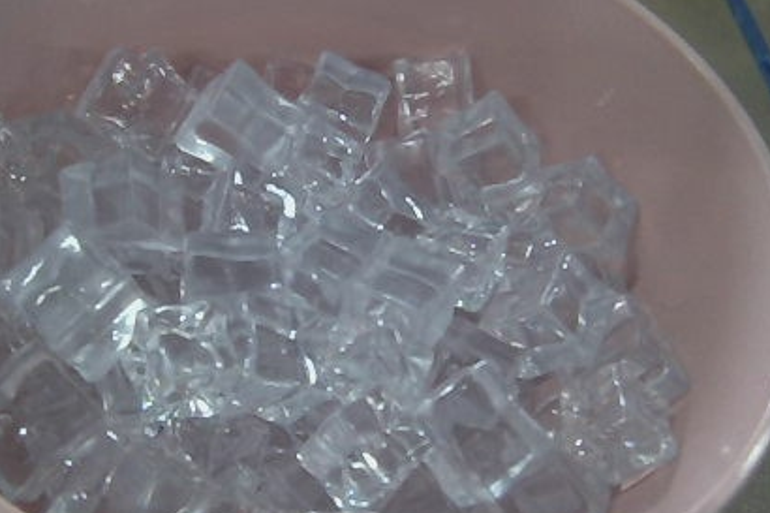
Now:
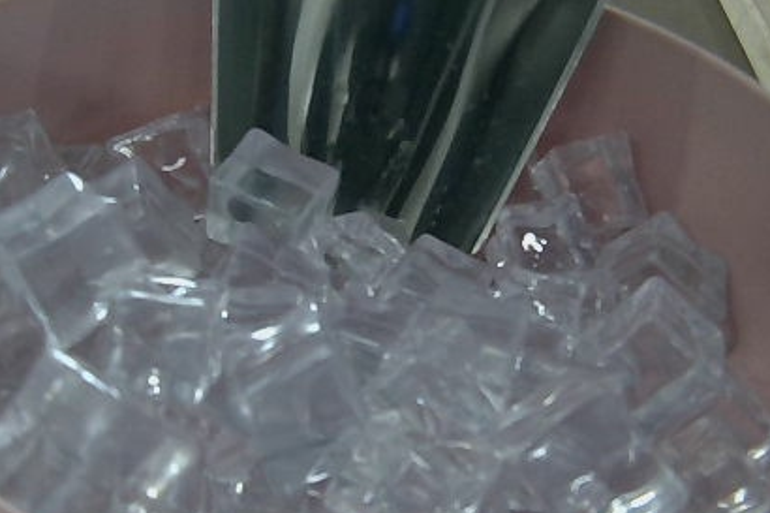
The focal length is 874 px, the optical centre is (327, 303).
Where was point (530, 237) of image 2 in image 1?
moved
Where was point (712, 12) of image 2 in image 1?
out of view
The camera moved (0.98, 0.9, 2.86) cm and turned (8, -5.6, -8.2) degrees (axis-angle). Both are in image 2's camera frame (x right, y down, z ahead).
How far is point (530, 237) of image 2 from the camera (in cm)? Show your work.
In image 1: it moved, so can't triangulate
Depth by eye ≈ 22.4 cm
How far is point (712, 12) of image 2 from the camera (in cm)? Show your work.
In image 1: out of view, so can't triangulate
Depth by eye ≈ 43.5 cm
